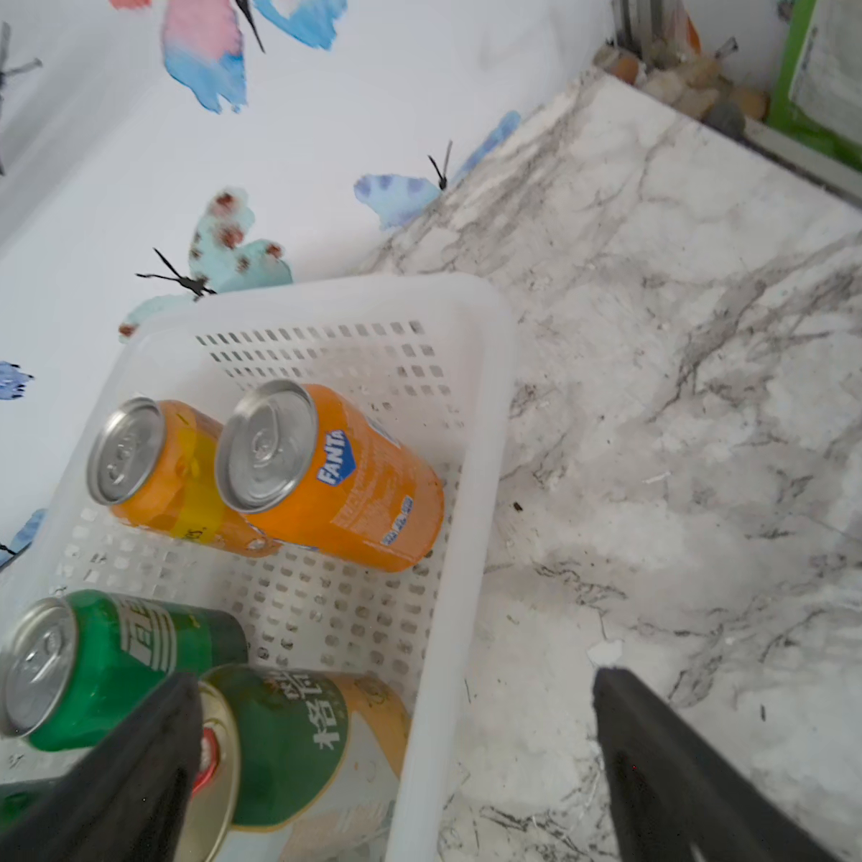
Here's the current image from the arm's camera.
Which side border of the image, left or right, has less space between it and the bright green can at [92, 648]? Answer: Left
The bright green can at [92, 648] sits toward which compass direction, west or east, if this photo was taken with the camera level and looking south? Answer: East
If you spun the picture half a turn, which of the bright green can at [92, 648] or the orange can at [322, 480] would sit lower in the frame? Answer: The orange can
